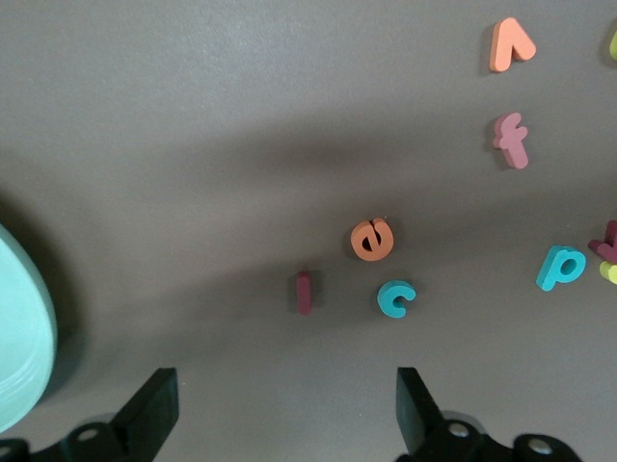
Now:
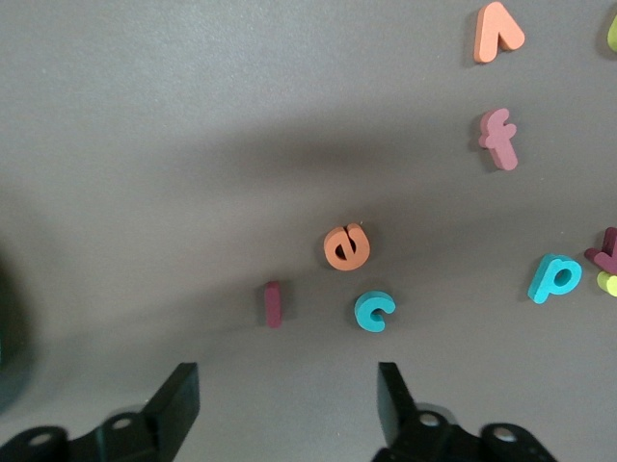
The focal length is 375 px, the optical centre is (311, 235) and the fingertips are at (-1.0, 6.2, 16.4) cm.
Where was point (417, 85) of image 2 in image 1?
[438, 91]
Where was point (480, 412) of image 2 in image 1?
[492, 396]
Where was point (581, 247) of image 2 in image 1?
[585, 239]
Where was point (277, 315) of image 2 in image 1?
[307, 302]
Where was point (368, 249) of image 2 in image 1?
[392, 242]
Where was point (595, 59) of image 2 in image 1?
[598, 68]
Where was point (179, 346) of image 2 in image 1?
[214, 331]
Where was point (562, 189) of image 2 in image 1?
[568, 185]
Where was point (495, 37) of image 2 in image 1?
[509, 48]
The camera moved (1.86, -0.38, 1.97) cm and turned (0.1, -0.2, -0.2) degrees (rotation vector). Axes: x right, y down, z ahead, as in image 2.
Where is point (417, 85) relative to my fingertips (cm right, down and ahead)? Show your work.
In image 1: (438, 91)
Lens distortion: small
Corrected for the turn = (438, 91) rotated by (-0.1, 0.2, 0.2) degrees = (440, 92)
Shift in x = 440 - 417 = 23 px
Pixels from centre = 440 - 311 = 129 px
Depth = (focal length * move right - pixels from centre * move ahead) / shift = (375 * 1.86 - 129 * 1.97) / 23 = (697.5 - 254.13) / 23 = 443.37 / 23 = 19.3 cm
Right of the camera = (x - centre x) * depth / focal length = (417 - 311) * 19.3 / 375 = 5.5 cm
Down from the camera = (y - centre y) * depth / focal length = (85 - 235) * 19.3 / 375 = -7.7 cm
From the fingertips = (right, down, depth) - fingertips = (5.5, -7.7, 19.3) - (-1.0, 6.2, 16.4) = (6.5, -13.9, 2.9) cm
Between the fingers? no
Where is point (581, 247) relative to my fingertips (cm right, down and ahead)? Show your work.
In image 1: (585, 239)
Lens distortion: small
Corrected for the turn = (585, 239) rotated by (-0.1, 0.2, 0.2) degrees = (587, 241)
Shift in x = 587 - 581 = 6 px, too small to triangulate
Estimated depth ≈ 22.7 cm
Right of the camera ≈ 16.6 cm
Down from the camera ≈ 0.8 cm
From the fingertips = (right, down, depth) - fingertips = (16.6, 0.8, 22.7) - (-1.0, 6.2, 16.4) = (17.6, -5.4, 6.3) cm
Between the fingers? no
